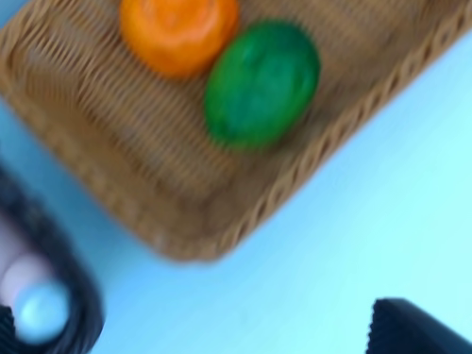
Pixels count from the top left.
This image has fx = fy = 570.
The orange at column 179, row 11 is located 0.24 m from the end effector's fingertips.
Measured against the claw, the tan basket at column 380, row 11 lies right.
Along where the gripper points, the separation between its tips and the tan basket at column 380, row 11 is 0.28 m.
